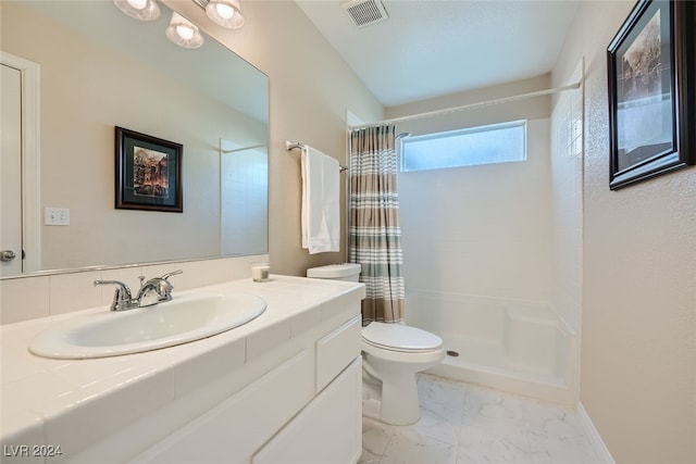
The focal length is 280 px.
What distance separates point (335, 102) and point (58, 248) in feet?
6.04

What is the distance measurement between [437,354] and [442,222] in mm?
1509

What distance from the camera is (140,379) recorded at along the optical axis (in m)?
0.45

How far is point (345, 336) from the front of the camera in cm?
106

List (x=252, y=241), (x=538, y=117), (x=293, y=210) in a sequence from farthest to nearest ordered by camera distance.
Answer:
(x=538, y=117) > (x=293, y=210) > (x=252, y=241)

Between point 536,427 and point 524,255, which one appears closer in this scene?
point 536,427

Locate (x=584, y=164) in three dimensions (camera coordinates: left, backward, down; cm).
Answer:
(-131, -155, -37)

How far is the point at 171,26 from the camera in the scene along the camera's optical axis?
1.06 m

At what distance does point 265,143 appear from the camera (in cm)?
147

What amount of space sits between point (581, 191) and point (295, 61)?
1.83m

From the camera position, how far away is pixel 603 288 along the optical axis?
1.29 metres

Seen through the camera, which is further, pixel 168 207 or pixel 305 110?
pixel 305 110

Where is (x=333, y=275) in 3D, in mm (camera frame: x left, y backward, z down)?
(90, -1723, 268)

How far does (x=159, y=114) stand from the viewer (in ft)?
3.39

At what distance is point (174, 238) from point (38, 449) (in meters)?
0.82

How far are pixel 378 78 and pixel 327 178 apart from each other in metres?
1.23

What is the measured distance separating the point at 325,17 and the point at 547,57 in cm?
171

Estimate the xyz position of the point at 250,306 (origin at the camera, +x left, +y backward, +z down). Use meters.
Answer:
(0.30, -0.86, 0.23)

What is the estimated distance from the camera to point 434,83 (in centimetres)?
250

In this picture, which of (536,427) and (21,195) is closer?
(21,195)

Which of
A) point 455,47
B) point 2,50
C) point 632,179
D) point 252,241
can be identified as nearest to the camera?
point 2,50

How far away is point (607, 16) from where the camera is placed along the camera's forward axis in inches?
50.0

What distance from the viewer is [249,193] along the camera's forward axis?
1.39 metres
